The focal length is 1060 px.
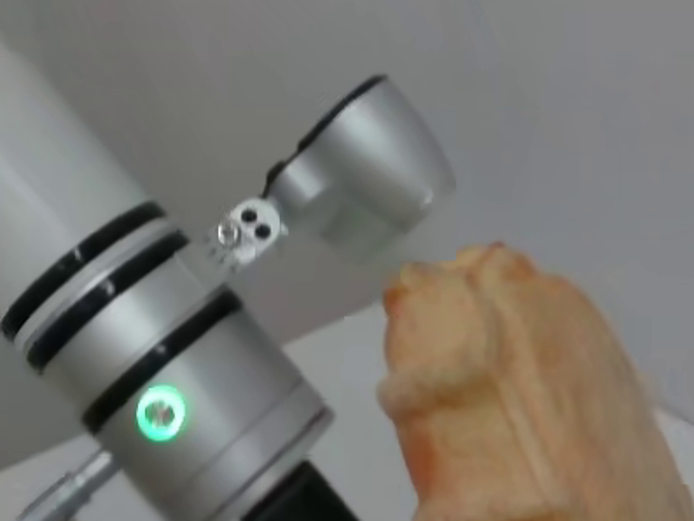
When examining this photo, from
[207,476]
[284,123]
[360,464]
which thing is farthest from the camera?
[284,123]

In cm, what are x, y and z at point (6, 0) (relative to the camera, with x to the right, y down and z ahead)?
(-35.5, -27.1, 111.0)

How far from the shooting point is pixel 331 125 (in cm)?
30.9

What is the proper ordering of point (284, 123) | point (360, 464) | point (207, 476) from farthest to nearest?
1. point (284, 123)
2. point (360, 464)
3. point (207, 476)

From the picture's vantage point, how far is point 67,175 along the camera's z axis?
28.3 cm

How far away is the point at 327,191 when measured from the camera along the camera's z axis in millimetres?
318

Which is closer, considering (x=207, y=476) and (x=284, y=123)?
(x=207, y=476)

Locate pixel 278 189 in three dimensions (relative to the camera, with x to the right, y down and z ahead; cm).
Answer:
(-2.0, -2.1, 31.7)

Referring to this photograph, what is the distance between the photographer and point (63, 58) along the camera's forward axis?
1.225 meters

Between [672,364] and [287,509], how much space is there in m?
0.397

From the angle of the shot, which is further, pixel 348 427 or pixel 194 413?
pixel 348 427

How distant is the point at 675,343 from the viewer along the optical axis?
612 millimetres

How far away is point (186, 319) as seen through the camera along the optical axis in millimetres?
279

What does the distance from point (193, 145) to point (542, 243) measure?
46.1 centimetres

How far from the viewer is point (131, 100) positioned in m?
1.116

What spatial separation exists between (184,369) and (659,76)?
1.199 ft

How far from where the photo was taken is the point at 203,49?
0.943m

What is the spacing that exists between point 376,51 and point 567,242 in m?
0.195

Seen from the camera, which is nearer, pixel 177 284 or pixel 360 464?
pixel 177 284

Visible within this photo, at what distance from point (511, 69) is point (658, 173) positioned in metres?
0.117

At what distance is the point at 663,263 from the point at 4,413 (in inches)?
29.83

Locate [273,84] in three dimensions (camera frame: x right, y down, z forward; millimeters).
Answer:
(-61, -145, 871)

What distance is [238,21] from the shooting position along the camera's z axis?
0.876 metres
